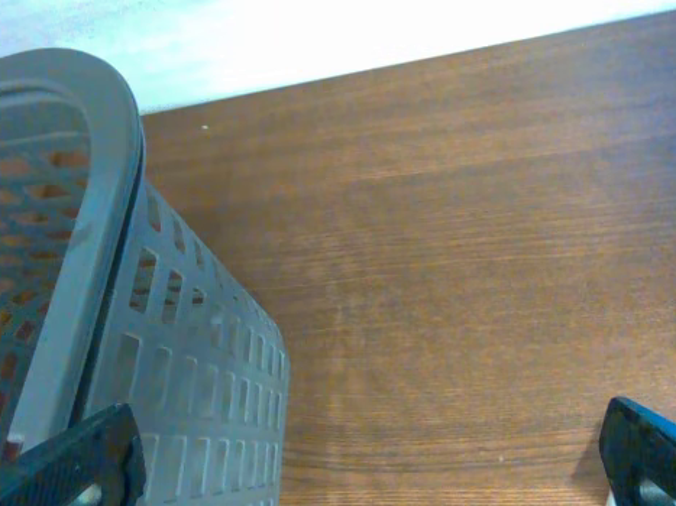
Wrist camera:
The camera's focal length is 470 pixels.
Prompt: If you want to line up with the grey basket at (x=45, y=229), is it a left or a right move? Return JSON.
Response: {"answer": "left"}

Prompt: Along the direction of approach, how far does the grey basket at (x=45, y=229) lie ahead of the tips? (Unit: inches) No need to be exact. Return JSON.
Response: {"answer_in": 9}

